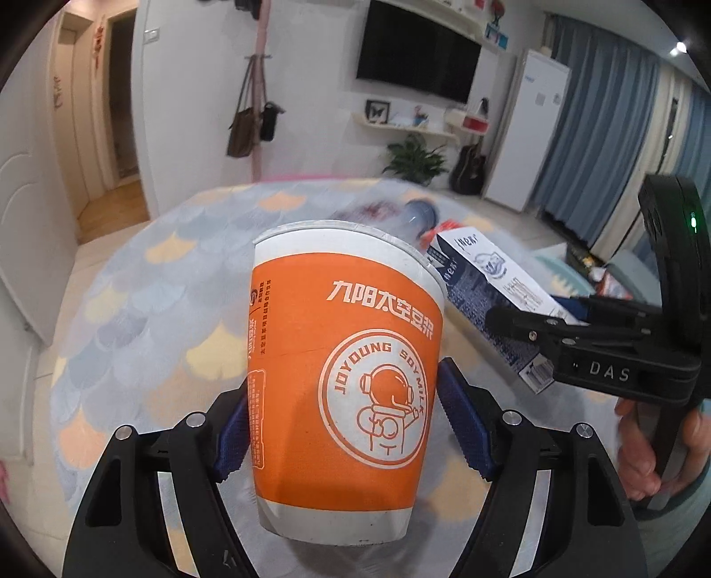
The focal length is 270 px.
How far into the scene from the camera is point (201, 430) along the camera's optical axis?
0.221 ft

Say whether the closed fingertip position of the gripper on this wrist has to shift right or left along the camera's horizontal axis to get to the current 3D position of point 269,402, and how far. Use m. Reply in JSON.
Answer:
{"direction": "left", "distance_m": 0.027}

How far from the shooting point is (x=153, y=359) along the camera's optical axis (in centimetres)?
15.9

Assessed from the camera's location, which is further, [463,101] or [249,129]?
[463,101]

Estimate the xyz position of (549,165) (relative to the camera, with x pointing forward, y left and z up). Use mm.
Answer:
(2050, -1988, 1320)

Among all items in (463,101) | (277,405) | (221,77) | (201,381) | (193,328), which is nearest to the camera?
(277,405)

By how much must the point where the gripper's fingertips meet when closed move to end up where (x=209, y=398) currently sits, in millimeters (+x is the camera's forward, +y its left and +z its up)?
(21, 96, -33)

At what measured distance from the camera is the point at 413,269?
102 mm

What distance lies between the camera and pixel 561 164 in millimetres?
1984

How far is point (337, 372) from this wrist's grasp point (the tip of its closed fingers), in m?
0.053

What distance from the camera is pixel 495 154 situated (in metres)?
2.174

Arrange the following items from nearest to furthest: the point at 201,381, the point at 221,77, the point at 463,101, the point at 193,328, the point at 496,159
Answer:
the point at 201,381, the point at 193,328, the point at 221,77, the point at 463,101, the point at 496,159

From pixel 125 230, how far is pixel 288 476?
85.29 inches

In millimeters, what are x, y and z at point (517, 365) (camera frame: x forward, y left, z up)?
(160, -112, -49)

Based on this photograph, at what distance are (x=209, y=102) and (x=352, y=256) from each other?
5.438 ft

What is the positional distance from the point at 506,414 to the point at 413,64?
209.1cm

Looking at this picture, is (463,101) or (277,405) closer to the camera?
(277,405)

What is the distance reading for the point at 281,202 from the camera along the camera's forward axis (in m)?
0.319

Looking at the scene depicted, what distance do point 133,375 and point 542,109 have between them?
292.9cm

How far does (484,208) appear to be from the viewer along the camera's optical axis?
90.24 inches

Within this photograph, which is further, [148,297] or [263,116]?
[263,116]

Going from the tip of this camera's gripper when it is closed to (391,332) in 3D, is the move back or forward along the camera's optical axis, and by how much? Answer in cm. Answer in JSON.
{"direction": "back", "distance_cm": 4.2}

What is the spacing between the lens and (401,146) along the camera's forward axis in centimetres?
183.7

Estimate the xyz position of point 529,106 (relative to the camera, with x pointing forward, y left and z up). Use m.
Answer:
(1.647, -1.570, 1.701)

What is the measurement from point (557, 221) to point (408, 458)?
3264mm

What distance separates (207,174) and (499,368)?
5.763 feet

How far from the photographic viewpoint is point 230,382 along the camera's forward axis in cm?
16.3
